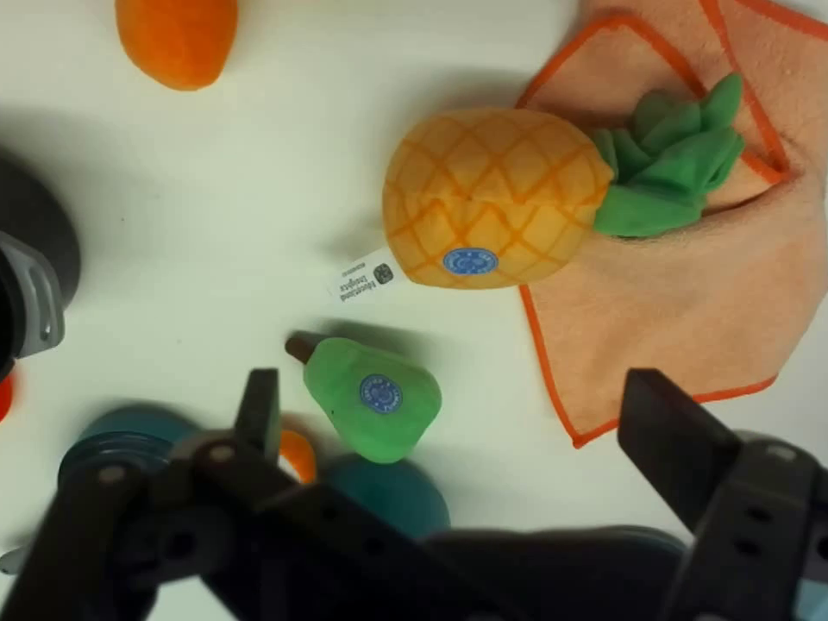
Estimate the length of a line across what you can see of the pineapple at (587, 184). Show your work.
Real size ≈ 14.8 cm
Edge pixels: (383, 211), (731, 166)
Apparent size = √((731 − 383)² + (211 − 166)²) = 351 px
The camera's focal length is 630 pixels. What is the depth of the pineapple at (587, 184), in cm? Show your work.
Distance = focal length × real size ÷ apparent size = 630 × 14.8 ÷ 351 = 26.6 cm
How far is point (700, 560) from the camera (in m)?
0.080
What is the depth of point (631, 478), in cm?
43.2
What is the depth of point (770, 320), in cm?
34.5
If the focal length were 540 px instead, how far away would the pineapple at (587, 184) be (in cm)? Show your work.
Distance = focal length × real size ÷ apparent size = 540 × 14.8 ÷ 351 = 22.8 cm
